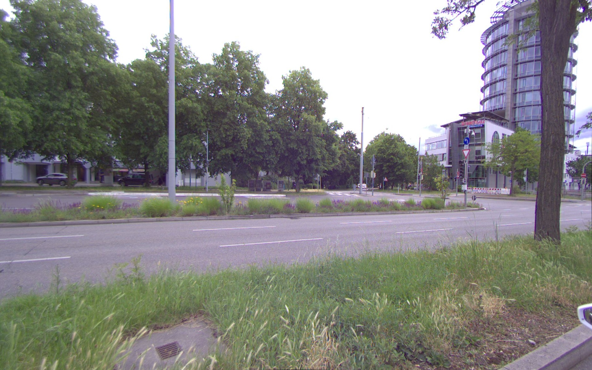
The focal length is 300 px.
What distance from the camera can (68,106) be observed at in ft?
76.7

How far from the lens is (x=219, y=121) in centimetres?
3145

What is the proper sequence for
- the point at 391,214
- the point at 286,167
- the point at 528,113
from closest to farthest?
the point at 391,214 < the point at 286,167 < the point at 528,113

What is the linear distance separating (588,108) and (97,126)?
3334cm

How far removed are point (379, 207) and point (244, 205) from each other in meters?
8.50

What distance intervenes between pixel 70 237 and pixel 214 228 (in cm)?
385

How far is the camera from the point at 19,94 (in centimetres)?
2185

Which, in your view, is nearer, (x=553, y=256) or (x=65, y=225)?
(x=553, y=256)

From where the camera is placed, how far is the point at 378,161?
62874 mm

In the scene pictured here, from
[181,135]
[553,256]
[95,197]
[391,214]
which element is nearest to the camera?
[553,256]

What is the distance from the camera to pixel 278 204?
15.4m

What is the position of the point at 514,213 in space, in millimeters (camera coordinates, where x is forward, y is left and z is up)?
(19021, -13537, -1574)

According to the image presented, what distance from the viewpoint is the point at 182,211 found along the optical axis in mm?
13155

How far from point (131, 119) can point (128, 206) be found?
20.2 m

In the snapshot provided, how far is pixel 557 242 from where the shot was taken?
20.1 feet

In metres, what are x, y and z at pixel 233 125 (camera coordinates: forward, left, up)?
(31.42, 6.71, 6.16)

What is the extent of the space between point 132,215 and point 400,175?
187 feet

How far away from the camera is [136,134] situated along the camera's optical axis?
31.0m

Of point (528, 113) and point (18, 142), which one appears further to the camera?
point (528, 113)

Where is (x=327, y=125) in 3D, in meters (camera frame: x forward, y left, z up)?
(35.70, -3.41, 6.97)

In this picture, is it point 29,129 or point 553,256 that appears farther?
point 29,129

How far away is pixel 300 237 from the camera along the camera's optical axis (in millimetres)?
8524

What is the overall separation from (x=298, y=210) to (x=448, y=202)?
42.2ft
